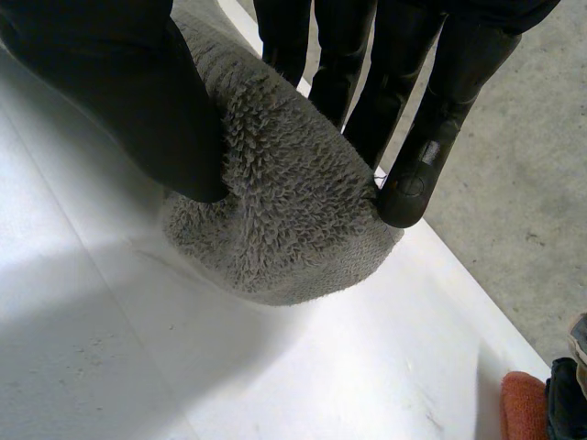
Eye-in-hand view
How much distance separates the camera from the spot at 284,347? I need it in mm. Answer: 207
How far does the camera sit from the spot at 462,423? I need it in mm. Answer: 278
The spot at 557,113 is how far from the camera? I need it in mm. Answer: 502
Work out which of the spot at 174,400 and the spot at 523,309 is closer to the camera. Answer: spot at 174,400
I need to know: is the spot at 483,336 over 270mm from the camera? (Y/N) Answer: Y
Can you tell how far the spot at 470,183 is from the camera? I need it in mm. Answer: 572
Estimate, in the real 3D scene, the distance from the spot at 174,400 to the spot at 462,423. I need it in mm. Answer: 239
How far off is the spot at 557,113 from the spot at 470,183? I need it in mm. Answer: 146
